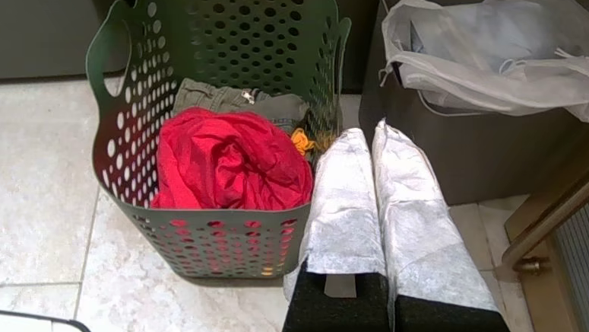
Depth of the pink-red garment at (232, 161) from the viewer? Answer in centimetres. The depth at the pink-red garment at (232, 161) is 69.0 centimeters.
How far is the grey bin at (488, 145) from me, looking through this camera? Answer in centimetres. Seen from the camera, the grey bin at (488, 145) lies at a depth of 69.9 centimeters.
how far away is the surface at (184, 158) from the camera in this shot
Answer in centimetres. The depth of the surface at (184, 158) is 69.7 centimeters.
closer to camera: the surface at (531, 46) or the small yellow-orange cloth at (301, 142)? Measured from the camera, the closer of the surface at (531, 46) and the small yellow-orange cloth at (301, 142) is the surface at (531, 46).
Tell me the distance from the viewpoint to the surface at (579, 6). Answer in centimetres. In camera coordinates, the surface at (579, 6) has a depth of 70.3 centimeters.
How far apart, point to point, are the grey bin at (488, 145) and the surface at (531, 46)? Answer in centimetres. Between the grey bin at (488, 145) and the surface at (531, 46), the distance is 15.1 centimeters.
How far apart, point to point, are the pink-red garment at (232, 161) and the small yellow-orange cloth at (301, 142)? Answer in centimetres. A string stretched from the pink-red garment at (232, 161) to the small yellow-orange cloth at (301, 142) would measure 14.5 centimeters.
